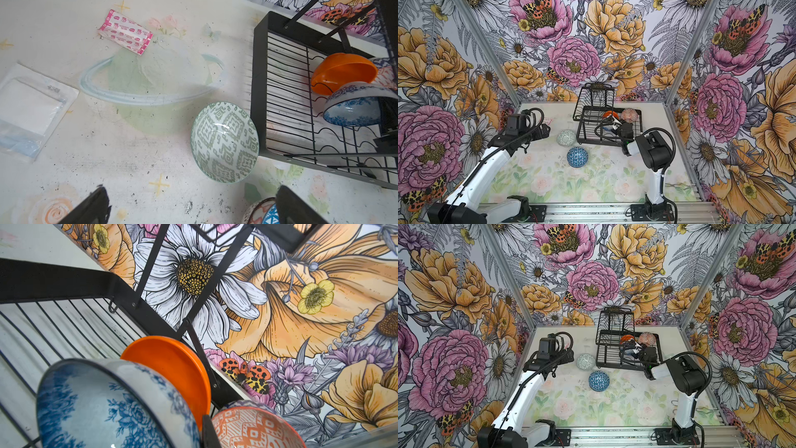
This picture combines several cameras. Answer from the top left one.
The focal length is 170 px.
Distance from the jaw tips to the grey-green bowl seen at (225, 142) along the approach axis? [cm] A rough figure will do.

Roughly 19 cm.

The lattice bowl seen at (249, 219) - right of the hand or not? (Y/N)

Y.

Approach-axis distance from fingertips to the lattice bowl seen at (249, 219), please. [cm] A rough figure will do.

I'd say 8 cm.

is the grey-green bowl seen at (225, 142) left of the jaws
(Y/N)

N.

